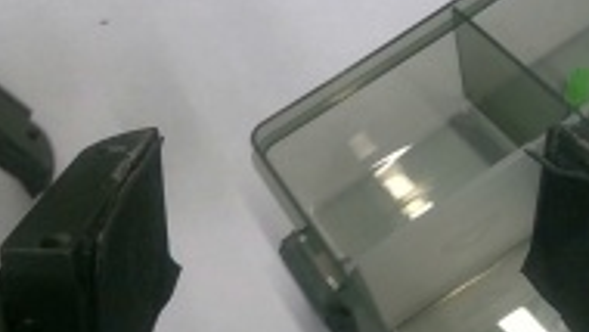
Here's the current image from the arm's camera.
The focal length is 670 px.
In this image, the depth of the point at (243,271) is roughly 20.3 centimeters.
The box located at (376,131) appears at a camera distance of 19.3 centimeters.
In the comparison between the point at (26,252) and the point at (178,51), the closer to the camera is the point at (26,252).
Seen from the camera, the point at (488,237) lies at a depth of 16.8 centimeters.
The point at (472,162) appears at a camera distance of 19.8 centimeters.
